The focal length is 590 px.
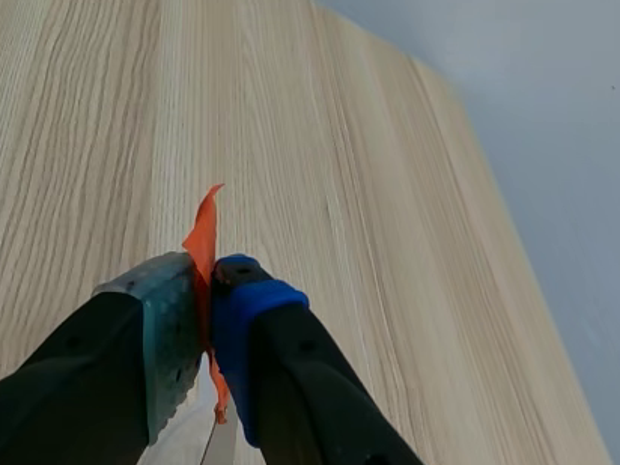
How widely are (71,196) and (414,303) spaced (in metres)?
0.25

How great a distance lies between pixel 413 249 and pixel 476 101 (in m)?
0.34

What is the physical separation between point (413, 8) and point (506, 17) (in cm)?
10.6

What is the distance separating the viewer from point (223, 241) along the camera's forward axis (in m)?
0.36

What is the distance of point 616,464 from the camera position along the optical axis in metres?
0.90

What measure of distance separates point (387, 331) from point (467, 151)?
1.066 ft

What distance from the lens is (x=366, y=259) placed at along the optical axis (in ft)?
1.43

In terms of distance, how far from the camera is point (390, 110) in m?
0.60

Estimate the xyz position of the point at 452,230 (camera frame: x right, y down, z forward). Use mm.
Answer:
(125, -1, 535)

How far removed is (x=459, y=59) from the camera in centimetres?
73.1

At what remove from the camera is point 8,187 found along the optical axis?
0.29 meters

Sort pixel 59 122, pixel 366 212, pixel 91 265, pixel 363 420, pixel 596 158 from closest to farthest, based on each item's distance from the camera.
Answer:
1. pixel 363 420
2. pixel 91 265
3. pixel 59 122
4. pixel 366 212
5. pixel 596 158

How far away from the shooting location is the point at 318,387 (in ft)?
0.26

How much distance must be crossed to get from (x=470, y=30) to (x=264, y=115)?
0.36 m

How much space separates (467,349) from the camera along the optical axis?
0.44 m

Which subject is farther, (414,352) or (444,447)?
(414,352)

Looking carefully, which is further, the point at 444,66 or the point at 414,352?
the point at 444,66

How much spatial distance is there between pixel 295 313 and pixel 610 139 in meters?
0.71

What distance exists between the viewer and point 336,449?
67mm

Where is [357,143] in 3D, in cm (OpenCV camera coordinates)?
(4.0, -7.7, 52.6)

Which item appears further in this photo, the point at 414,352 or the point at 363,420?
the point at 414,352

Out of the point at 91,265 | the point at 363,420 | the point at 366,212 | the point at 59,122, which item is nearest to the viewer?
the point at 363,420

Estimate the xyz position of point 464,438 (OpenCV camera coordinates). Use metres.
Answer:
(0.100, 0.135, 0.385)
